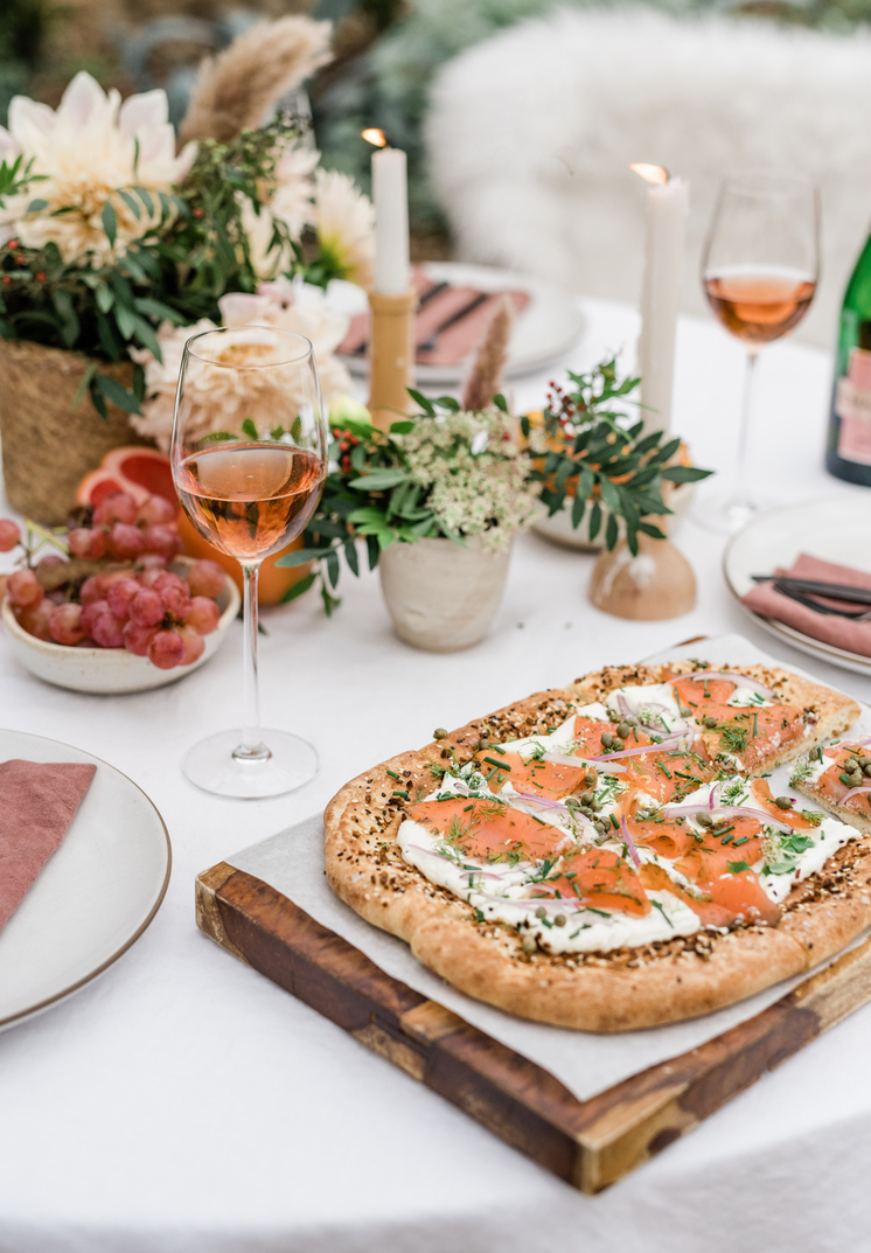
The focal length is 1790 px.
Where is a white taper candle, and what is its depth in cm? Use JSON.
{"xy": [661, 297], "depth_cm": 106.6}
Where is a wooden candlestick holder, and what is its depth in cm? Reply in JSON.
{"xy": [391, 356], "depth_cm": 116.3}
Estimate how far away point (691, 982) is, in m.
0.78
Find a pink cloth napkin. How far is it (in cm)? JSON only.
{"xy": [434, 319], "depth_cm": 146.3}
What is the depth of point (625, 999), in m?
0.77
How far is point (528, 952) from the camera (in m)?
0.80
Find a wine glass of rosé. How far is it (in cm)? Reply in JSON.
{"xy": [250, 510], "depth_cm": 88.4}
